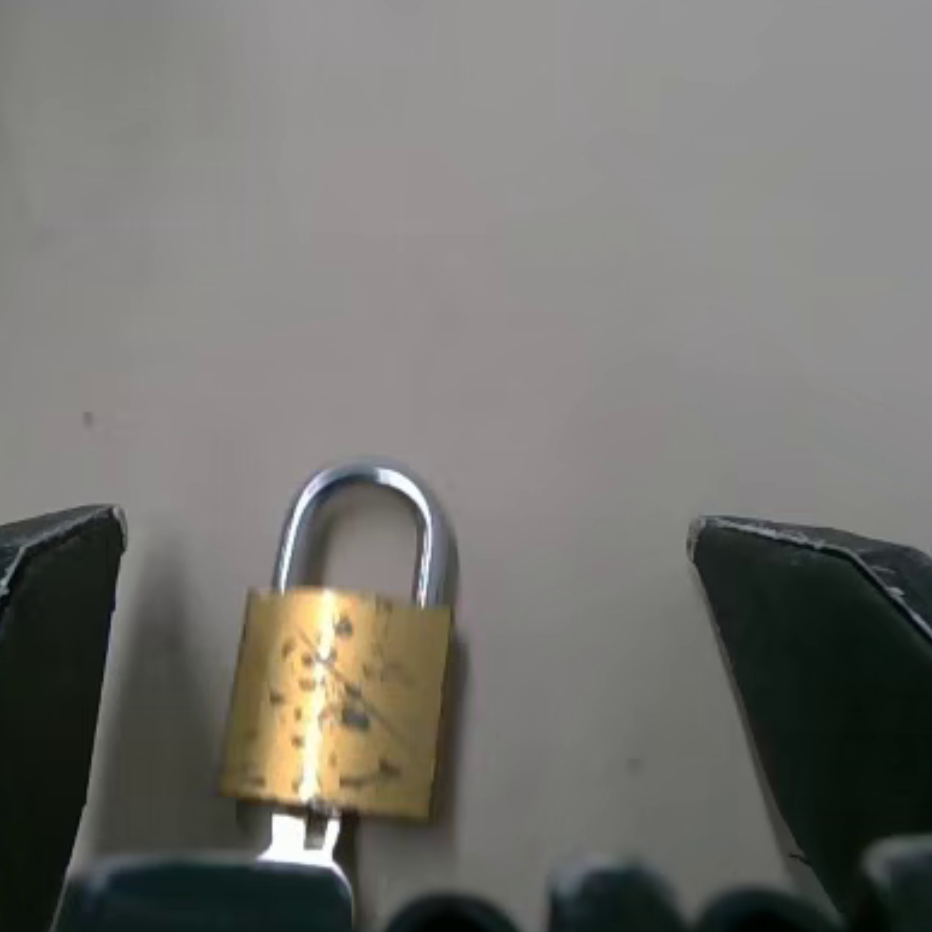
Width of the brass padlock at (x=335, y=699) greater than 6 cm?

no

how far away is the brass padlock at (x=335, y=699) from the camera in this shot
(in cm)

9.7

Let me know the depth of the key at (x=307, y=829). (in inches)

4.0

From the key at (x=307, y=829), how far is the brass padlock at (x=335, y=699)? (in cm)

1.5

